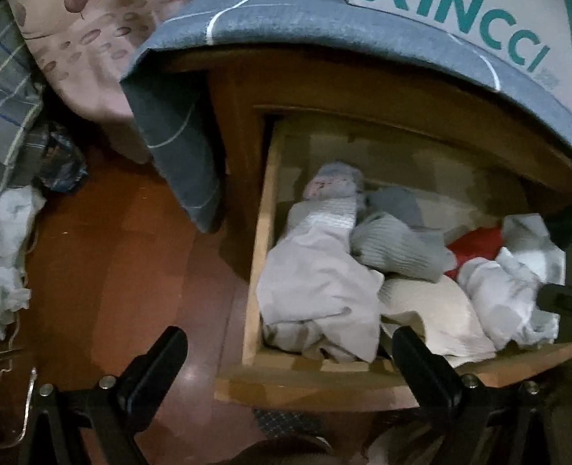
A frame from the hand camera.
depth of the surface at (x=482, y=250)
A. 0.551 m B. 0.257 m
B
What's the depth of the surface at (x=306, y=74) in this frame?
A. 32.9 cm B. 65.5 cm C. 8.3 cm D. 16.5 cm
D
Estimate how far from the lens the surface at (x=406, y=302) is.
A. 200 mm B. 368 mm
A
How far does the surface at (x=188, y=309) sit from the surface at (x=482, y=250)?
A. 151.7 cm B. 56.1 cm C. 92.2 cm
B
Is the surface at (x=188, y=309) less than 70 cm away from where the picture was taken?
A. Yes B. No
A
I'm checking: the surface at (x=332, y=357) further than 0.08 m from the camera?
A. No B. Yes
B
